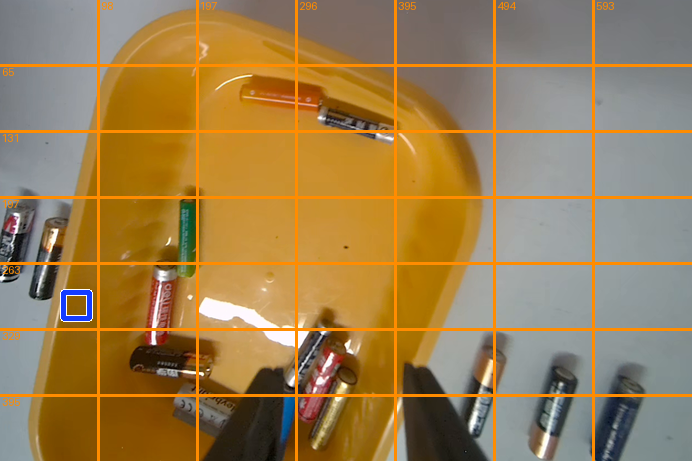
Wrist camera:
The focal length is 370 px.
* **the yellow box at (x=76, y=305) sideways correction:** 12.4 cm to the left.
